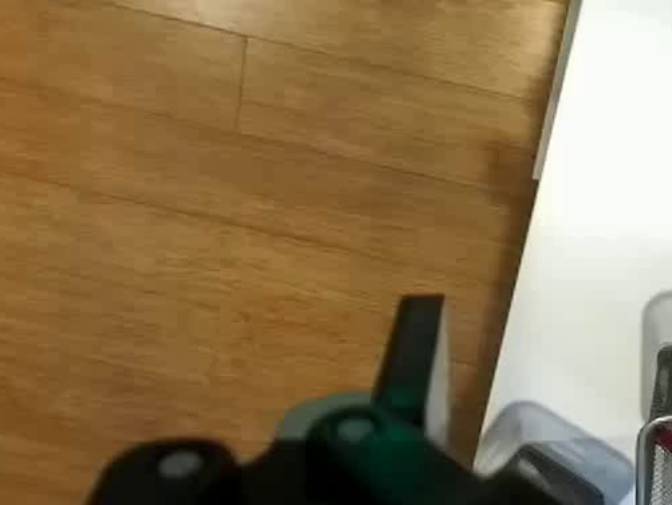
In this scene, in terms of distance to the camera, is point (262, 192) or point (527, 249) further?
point (262, 192)

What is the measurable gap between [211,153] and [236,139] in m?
0.046

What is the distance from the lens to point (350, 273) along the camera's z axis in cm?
148.5

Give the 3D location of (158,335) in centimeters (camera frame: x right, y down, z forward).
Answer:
(-26.5, 12.7, 161.2)

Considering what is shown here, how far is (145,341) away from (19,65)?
1.473ft

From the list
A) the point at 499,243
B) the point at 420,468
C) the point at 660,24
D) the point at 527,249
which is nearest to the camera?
the point at 420,468

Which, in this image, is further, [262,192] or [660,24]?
[262,192]

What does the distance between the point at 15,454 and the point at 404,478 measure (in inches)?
69.72

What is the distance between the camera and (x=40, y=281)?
1.626 metres

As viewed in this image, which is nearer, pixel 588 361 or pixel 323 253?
pixel 588 361

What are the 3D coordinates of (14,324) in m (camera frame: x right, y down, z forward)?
(-0.490, 0.110, 1.669)

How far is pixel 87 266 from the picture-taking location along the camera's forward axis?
5.238ft

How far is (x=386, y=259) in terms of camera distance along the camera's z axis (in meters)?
1.460

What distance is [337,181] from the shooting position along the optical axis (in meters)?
1.438

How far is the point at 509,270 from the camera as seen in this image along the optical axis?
1.414 metres

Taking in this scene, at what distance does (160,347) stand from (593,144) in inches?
45.43

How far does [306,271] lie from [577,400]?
89.8 cm

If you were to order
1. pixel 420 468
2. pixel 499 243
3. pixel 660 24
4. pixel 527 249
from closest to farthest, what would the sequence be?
pixel 420 468 → pixel 660 24 → pixel 527 249 → pixel 499 243

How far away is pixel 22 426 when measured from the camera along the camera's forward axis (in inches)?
68.66

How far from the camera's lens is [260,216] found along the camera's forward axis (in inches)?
58.62

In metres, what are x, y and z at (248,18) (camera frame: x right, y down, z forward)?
(-0.115, -0.321, 1.386)

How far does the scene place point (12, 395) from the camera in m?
1.724

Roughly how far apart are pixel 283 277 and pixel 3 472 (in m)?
0.631
